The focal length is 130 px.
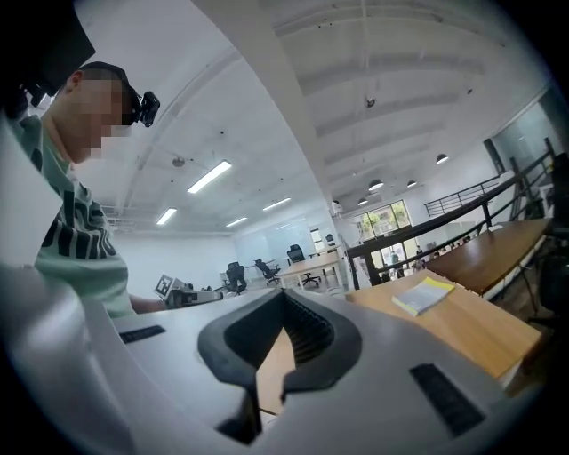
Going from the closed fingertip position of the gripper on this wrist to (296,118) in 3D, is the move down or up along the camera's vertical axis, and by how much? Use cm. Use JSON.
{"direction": "up", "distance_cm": 93.2}

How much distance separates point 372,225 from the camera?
6634 millimetres

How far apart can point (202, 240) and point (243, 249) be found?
1.983m

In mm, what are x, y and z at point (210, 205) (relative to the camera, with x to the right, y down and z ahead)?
(-3119, -777, 5070)

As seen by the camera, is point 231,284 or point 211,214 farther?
point 211,214

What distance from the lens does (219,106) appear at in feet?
5.491

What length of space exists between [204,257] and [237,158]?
14.080 ft

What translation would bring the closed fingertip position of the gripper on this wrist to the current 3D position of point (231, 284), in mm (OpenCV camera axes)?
(-1455, 1564, 3175)

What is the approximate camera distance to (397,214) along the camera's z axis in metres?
6.049

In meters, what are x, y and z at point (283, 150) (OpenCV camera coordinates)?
(-0.082, -2.044, 3.433)

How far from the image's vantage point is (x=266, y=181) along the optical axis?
4852mm

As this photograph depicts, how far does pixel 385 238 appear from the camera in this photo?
0.915 m

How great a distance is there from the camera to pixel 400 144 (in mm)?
3758

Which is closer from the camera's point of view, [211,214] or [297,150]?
[297,150]

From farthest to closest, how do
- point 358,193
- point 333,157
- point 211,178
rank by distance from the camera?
1. point 358,193
2. point 333,157
3. point 211,178

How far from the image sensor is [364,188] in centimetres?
654.1

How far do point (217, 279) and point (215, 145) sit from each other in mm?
5235

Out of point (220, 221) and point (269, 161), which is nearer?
point (269, 161)

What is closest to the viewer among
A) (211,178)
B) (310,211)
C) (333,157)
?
(211,178)

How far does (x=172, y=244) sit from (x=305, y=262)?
191.55 inches

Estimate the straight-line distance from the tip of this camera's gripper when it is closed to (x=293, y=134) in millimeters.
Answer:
1365

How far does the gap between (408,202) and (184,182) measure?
9.711 m

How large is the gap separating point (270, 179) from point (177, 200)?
3383 mm

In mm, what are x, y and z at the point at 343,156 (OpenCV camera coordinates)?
(2063, -2437, 4316)

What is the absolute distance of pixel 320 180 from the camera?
7.756 feet

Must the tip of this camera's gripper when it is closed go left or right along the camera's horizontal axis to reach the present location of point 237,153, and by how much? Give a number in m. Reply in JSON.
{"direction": "left", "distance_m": 1.191}

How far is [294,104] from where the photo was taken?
2.633 feet
